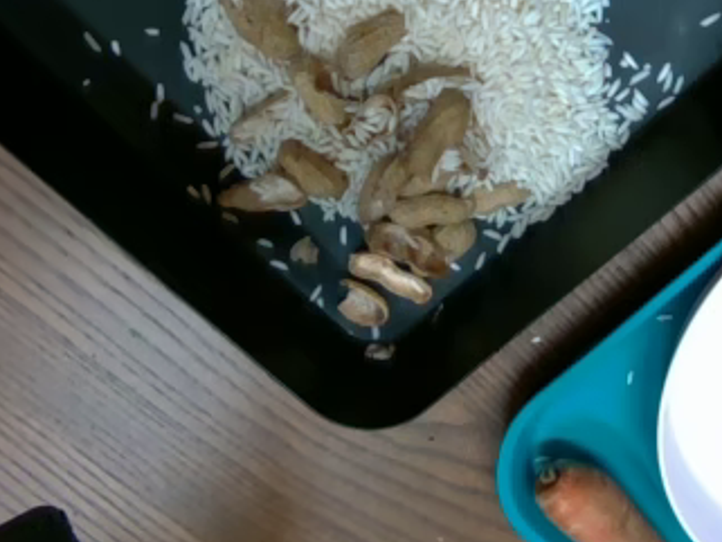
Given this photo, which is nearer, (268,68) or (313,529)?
(268,68)

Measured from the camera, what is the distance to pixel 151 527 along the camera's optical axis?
0.305 metres

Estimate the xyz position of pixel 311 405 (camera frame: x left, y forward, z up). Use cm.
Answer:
(1.4, 22.5, -4.1)

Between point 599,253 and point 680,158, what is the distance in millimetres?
37

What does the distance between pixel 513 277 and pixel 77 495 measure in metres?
0.197

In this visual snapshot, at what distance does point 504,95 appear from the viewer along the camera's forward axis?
8.55 inches

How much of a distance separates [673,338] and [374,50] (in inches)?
5.71

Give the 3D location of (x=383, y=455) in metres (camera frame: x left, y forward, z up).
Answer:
(-0.009, 0.284, -0.072)

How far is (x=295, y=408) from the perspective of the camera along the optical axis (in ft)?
0.915

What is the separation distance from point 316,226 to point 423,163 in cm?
4.9

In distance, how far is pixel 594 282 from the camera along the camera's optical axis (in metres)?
0.250

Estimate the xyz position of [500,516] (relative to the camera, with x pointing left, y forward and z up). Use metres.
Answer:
(-0.057, 0.291, -0.100)

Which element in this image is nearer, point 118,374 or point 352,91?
point 352,91

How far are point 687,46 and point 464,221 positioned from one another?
0.285ft

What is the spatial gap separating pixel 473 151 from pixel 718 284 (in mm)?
89

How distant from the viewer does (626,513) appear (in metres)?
0.258

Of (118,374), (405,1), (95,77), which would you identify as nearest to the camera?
(405,1)

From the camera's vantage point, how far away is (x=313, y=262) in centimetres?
25.3

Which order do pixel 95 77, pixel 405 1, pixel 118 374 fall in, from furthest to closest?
pixel 118 374 > pixel 95 77 > pixel 405 1

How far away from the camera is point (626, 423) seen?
10.54 inches

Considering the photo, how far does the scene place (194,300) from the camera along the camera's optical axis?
21.7cm

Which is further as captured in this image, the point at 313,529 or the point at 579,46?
the point at 313,529

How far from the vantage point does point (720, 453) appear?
0.267 metres
